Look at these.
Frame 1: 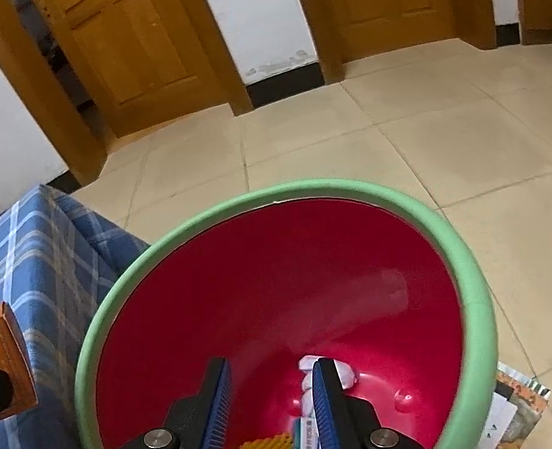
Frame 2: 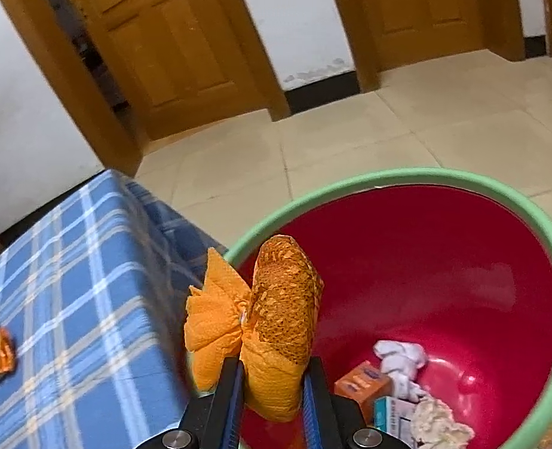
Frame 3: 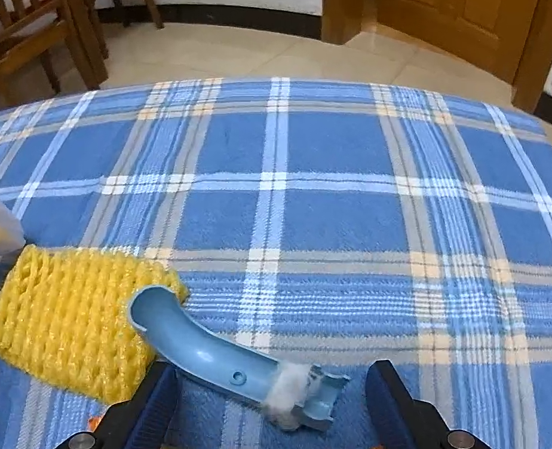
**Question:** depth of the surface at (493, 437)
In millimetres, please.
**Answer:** 97

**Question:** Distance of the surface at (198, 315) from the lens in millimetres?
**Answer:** 136

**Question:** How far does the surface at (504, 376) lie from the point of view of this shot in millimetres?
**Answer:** 111

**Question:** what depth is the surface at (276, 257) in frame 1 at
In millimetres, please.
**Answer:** 295

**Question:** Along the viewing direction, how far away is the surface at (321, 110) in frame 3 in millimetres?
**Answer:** 218

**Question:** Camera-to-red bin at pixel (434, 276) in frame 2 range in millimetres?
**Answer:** 323

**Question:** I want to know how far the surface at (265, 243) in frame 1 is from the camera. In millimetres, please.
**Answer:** 285

